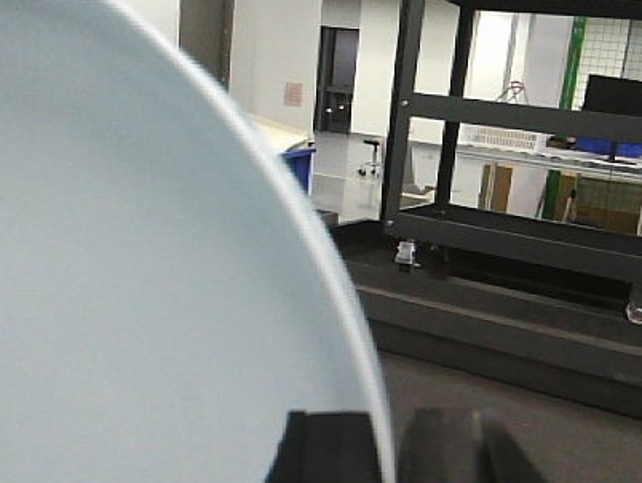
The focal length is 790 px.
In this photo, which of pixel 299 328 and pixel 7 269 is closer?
pixel 299 328

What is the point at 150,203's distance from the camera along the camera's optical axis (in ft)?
0.457

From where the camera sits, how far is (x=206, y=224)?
135mm

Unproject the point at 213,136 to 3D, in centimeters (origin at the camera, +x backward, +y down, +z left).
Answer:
(-12.4, -1.6, 1.7)

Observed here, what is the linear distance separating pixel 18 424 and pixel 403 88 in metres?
1.713

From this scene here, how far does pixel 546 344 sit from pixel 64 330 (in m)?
0.899

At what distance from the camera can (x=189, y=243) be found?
0.451ft

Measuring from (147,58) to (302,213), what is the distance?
0.034 metres

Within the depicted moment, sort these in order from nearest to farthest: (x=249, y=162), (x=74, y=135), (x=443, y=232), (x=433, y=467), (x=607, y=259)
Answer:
(x=433, y=467) < (x=249, y=162) < (x=74, y=135) < (x=607, y=259) < (x=443, y=232)

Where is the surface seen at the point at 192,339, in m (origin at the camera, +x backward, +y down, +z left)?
(-0.139, 0.017, 0.022)

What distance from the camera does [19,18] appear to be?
141mm

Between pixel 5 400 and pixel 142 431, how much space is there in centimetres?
2.9

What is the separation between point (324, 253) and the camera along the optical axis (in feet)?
0.385

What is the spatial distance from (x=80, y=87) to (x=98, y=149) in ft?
0.036

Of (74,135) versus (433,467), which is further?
(74,135)

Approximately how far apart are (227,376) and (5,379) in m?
0.045

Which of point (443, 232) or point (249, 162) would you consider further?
point (443, 232)

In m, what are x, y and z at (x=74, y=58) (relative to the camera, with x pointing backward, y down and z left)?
(-0.139, -0.031, 0.042)

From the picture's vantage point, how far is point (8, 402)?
153 millimetres

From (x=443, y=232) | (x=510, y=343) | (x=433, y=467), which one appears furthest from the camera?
(x=443, y=232)

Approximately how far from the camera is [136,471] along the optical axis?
0.470 feet

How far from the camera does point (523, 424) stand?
89.3 centimetres

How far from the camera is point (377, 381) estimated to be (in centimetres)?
11.2
